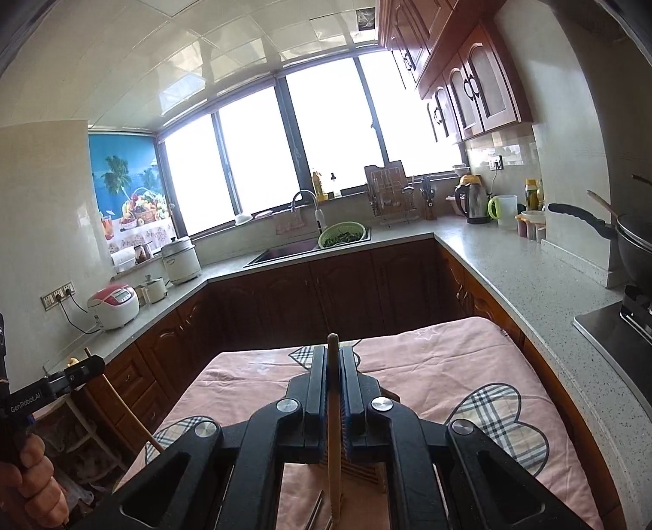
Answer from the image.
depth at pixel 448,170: 170.7 cm.
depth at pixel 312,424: 7.0 cm.
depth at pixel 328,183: 184.3 cm.
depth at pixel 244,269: 149.8 cm.
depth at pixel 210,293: 152.5 cm.
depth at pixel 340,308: 141.2 cm.
